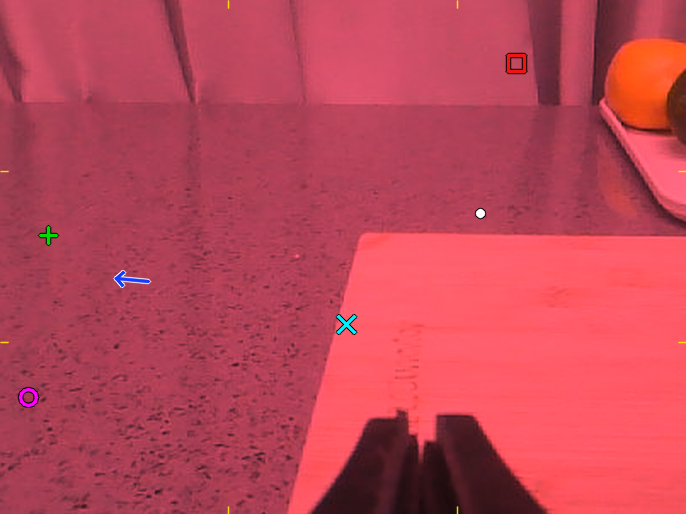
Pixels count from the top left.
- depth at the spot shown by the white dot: 0.443 m
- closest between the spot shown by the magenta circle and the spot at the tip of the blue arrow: The spot shown by the magenta circle
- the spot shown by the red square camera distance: 0.662 m
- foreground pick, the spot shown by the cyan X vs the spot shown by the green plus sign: The spot shown by the cyan X
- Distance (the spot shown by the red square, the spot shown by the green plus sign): 0.392 m
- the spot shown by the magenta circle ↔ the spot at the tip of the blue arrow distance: 0.096 m
